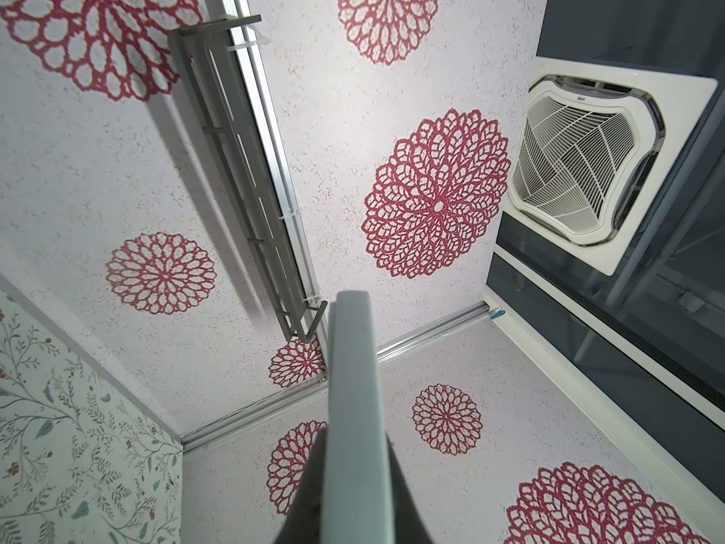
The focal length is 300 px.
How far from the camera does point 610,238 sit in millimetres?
1748

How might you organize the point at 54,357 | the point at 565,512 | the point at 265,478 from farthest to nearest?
the point at 265,478
the point at 565,512
the point at 54,357

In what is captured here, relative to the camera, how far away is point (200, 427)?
802 mm

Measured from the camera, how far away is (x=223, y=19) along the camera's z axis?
361 millimetres

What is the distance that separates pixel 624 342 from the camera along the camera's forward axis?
179.0cm

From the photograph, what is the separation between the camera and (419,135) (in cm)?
58.5

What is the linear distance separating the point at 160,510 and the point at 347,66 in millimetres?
824

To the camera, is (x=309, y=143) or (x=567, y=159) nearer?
(x=309, y=143)

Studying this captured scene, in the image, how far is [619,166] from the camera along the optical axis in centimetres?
155.1

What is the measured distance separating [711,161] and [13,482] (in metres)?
2.338

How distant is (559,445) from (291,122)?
0.861 metres

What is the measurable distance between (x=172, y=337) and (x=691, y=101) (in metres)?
1.980

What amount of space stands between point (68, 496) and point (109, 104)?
49.8 centimetres

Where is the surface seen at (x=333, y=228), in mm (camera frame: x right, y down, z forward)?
(-64, -84, 624)

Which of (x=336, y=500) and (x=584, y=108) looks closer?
(x=336, y=500)

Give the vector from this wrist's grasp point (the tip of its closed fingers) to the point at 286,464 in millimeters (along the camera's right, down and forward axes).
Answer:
(-186, 397, 658)

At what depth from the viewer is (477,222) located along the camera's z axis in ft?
2.584

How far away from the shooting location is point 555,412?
77.7 cm

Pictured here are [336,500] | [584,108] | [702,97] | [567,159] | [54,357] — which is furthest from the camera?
[567,159]

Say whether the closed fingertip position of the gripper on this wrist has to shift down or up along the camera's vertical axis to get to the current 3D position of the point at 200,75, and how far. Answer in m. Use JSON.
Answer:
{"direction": "up", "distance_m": 0.255}

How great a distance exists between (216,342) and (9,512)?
0.369 metres

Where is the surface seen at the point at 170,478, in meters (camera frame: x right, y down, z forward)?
(-0.416, 0.417, 0.645)

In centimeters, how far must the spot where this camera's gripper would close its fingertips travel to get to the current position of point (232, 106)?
43.1

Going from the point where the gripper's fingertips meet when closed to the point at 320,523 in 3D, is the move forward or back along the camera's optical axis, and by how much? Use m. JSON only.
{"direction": "back", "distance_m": 0.034}

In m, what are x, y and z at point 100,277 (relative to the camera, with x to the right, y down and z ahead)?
(-0.441, 0.009, 0.496)

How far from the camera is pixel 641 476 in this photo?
0.672 meters

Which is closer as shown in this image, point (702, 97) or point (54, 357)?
point (54, 357)
